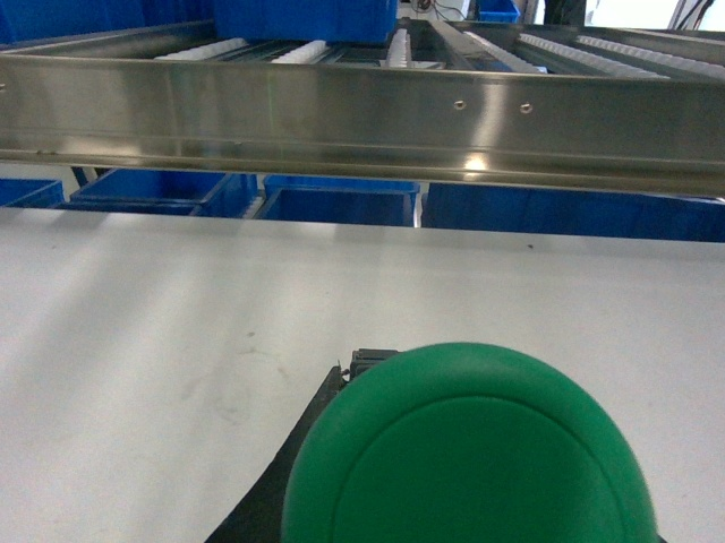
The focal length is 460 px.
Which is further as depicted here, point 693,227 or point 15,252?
point 693,227

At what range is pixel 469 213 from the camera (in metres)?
0.779

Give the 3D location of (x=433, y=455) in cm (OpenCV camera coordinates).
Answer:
(0.9, 2.5, 6.4)

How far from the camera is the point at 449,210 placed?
788 millimetres

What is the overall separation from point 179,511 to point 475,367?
0.279 m

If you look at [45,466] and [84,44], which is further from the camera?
[84,44]

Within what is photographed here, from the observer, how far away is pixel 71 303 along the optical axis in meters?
0.413

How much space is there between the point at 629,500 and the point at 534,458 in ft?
0.050

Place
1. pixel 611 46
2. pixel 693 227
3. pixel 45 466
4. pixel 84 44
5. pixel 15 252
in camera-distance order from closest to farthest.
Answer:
pixel 45 466 < pixel 15 252 < pixel 84 44 < pixel 693 227 < pixel 611 46

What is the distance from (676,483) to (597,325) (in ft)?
0.476

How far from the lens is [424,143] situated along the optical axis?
1.331ft

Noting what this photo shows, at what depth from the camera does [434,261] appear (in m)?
0.467

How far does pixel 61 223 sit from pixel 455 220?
57.4 cm

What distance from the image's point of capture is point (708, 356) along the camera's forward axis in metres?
0.382

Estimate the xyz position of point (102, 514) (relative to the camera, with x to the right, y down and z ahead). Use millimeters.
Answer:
(-165, 145, 275)

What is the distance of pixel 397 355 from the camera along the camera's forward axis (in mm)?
77

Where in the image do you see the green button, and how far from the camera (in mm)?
[470,454], 64 mm

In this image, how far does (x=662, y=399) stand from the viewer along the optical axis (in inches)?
13.73
